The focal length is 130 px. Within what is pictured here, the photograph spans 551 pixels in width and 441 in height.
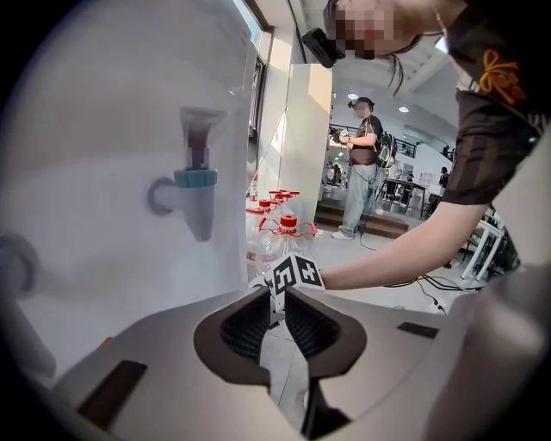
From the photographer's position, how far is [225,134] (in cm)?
10.5

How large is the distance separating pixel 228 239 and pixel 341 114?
796.4cm

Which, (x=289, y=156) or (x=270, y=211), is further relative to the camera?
(x=289, y=156)

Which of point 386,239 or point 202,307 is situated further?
point 386,239

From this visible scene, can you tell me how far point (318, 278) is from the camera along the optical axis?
0.210 metres

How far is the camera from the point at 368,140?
3.335ft

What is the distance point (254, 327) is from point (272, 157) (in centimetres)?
135.7

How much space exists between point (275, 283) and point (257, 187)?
4.159ft

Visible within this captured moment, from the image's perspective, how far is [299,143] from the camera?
3.631 feet

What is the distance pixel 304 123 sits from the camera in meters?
1.027

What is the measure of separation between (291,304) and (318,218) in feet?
6.257

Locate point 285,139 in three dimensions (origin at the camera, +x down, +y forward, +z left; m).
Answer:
(-0.798, 1.132, -0.078)

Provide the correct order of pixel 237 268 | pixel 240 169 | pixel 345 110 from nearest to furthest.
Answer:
pixel 240 169 < pixel 237 268 < pixel 345 110

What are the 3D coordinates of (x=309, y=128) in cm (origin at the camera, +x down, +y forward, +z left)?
(-86.5, 103.0, -29.6)

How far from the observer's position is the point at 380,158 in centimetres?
108.1

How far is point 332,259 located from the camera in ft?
3.765

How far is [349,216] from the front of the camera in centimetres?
140.6
